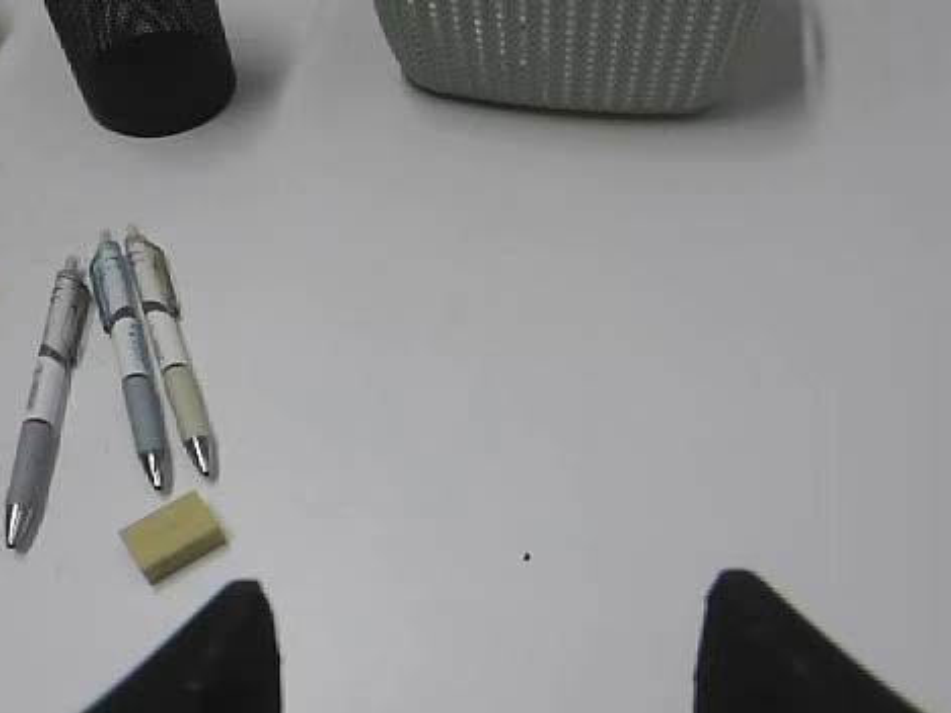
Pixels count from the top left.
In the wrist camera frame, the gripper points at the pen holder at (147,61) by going up.
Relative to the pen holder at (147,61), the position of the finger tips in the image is lower.
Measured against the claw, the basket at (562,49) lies right.
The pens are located 0.310 meters from the end effector's fingertips.
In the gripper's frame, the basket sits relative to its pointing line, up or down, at 0.051 meters up.
